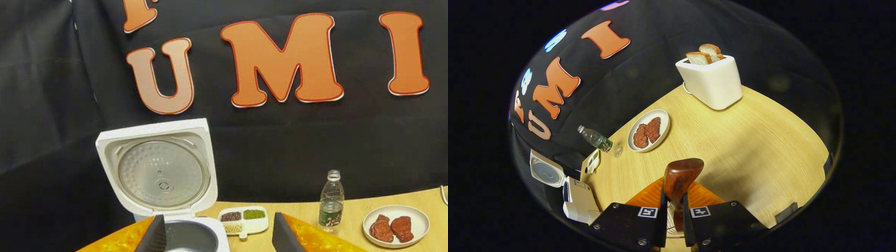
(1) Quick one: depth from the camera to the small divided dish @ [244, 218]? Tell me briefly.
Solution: 73.6 cm from the camera.
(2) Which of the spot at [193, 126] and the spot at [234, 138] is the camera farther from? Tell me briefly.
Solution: That would be the spot at [234, 138].
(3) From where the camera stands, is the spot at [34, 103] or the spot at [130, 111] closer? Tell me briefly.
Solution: The spot at [34, 103] is closer to the camera.
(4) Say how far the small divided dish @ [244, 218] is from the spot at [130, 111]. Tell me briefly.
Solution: The distance is about 73.1 cm.
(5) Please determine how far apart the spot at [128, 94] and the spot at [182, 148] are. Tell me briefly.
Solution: I get 70.6 cm.
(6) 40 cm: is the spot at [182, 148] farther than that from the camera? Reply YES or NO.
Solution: YES
